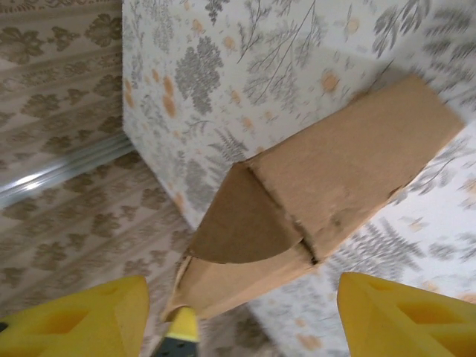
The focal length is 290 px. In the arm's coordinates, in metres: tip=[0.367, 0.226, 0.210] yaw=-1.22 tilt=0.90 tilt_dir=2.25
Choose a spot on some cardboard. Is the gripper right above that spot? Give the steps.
Cardboard: at (286, 206)
Where the gripper would land: (321, 226)
Offset right in the image ≈ -0.015 m
Offset up in the image ≈ 0.003 m
Image right, in the arm's axes = (cos(yaw), sin(yaw)) = (cos(-1.22), sin(-1.22)) = (0.344, -0.939)
Image up, in the arm's axes = (-sin(yaw), cos(yaw)) = (0.939, 0.344)
Move = offset right × image right + offset up × image up = -0.015 × (0.344, -0.939) + 0.003 × (0.939, 0.344) = (-0.002, 0.015) m
Goal = tip + move = (0.367, 0.226) + (-0.002, 0.015) = (0.365, 0.241) m
Length of the move = √((-0.002)² + 0.015²) = 0.015 m
Lined up (within 0.02 m)? 0.015 < 0.02, so yes
